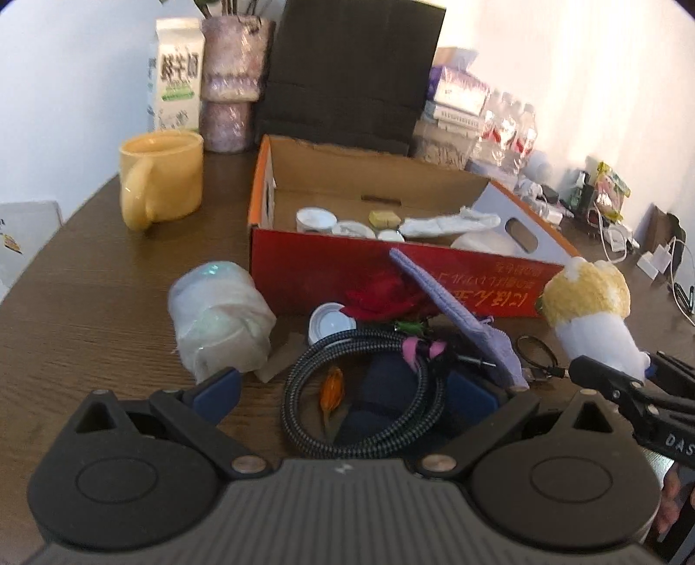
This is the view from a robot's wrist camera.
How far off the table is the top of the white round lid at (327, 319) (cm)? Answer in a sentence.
It reaches 2.7 centimetres.
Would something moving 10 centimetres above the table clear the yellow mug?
yes
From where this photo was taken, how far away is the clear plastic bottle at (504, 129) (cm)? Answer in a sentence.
I'd say 57.8 centimetres.
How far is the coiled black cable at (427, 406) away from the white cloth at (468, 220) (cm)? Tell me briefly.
25.1 centimetres
